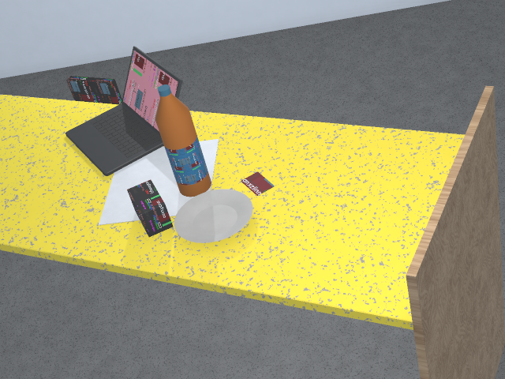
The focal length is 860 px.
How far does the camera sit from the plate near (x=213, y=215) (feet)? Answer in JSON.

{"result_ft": 7.1}

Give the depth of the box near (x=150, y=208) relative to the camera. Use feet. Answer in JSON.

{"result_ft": 7.0}

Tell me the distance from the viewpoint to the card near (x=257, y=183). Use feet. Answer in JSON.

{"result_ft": 7.3}

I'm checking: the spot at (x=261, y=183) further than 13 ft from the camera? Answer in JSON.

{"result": false}

